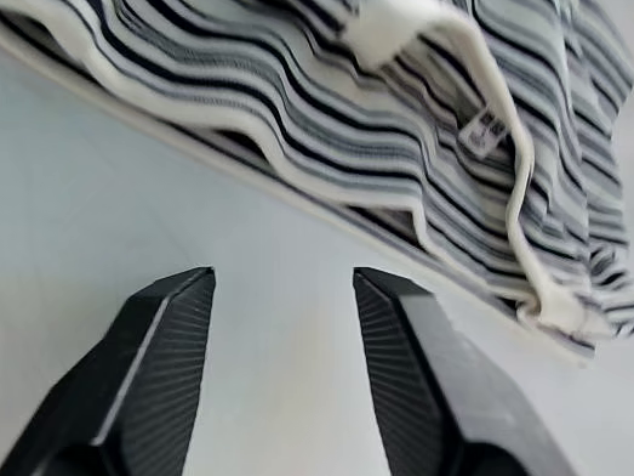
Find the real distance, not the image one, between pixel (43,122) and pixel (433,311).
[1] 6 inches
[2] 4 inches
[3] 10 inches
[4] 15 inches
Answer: 2
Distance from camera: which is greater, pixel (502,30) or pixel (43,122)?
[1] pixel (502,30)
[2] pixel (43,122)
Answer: 1
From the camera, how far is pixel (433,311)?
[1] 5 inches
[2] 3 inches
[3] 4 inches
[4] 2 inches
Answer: 2
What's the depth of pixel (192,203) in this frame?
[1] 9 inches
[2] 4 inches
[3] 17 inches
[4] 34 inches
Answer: 2
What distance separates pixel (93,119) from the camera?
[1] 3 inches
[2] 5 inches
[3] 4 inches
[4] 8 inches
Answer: 3
